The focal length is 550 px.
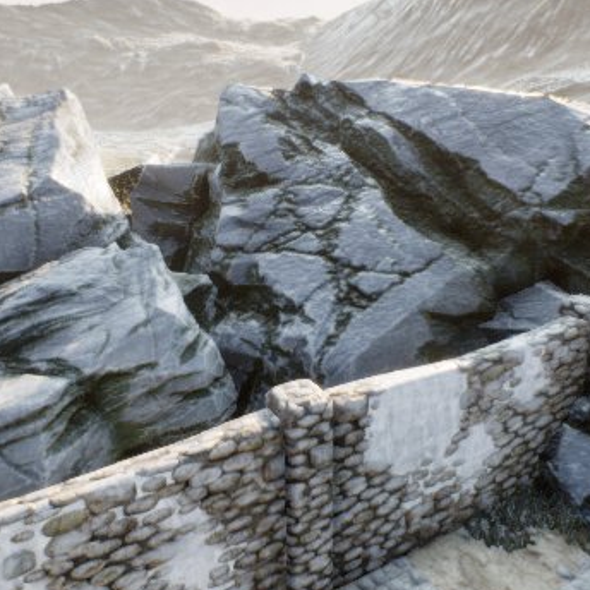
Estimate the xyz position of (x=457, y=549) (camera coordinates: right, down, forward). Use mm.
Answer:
(2525, 3939, 9371)

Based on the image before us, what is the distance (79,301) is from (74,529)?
618 centimetres

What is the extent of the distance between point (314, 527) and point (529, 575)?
11.6 ft

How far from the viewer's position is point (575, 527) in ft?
31.2

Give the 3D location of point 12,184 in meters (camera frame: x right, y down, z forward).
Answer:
(-7.58, -3.00, 14.08)

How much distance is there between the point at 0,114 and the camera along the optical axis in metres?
17.6

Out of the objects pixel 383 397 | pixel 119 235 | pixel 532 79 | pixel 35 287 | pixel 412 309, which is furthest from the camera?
pixel 532 79

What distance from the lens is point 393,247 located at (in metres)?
12.1

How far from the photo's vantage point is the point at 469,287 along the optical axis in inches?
458

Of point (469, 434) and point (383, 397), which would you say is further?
point (469, 434)

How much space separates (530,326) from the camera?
11657 mm

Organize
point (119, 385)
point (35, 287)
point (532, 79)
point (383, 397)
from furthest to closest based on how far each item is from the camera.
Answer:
point (532, 79)
point (35, 287)
point (119, 385)
point (383, 397)

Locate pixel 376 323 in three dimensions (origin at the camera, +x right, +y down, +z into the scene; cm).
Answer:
(156, 48, 1090)

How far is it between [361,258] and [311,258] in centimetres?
111

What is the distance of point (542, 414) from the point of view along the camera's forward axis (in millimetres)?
10063

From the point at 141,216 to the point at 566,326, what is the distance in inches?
532

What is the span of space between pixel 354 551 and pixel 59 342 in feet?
21.3

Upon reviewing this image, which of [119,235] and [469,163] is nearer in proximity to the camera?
[469,163]

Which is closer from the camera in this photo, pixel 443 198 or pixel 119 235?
pixel 443 198

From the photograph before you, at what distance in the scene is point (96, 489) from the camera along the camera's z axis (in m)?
6.24

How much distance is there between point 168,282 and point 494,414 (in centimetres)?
692

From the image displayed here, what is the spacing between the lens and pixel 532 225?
12.2 m

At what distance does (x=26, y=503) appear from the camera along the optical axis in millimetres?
6017
